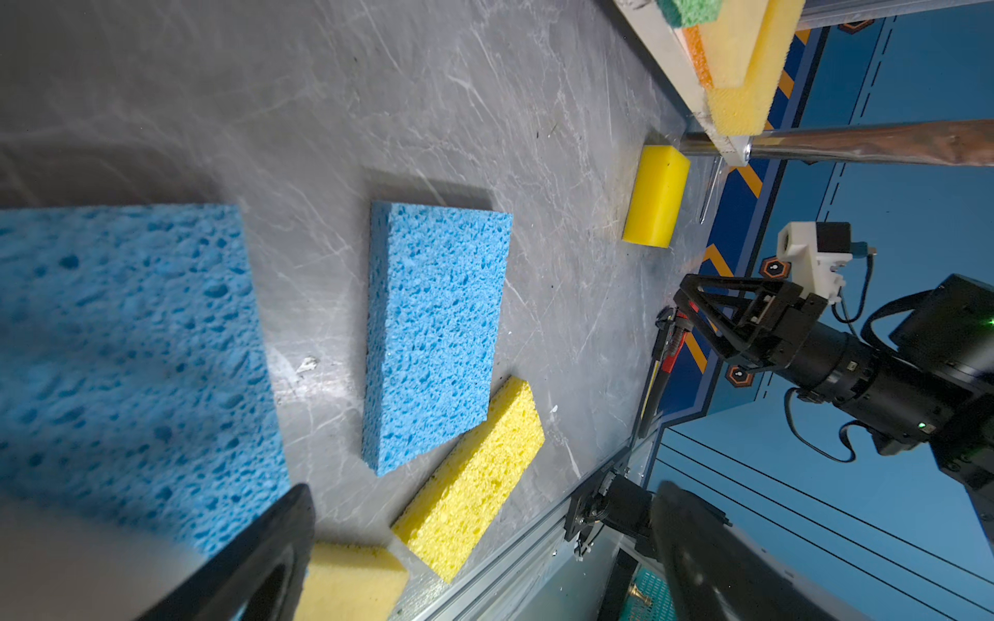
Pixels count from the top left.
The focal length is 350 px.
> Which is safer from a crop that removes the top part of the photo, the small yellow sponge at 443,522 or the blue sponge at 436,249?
The small yellow sponge.
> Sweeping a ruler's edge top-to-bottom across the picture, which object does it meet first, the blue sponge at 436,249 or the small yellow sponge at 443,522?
The blue sponge.
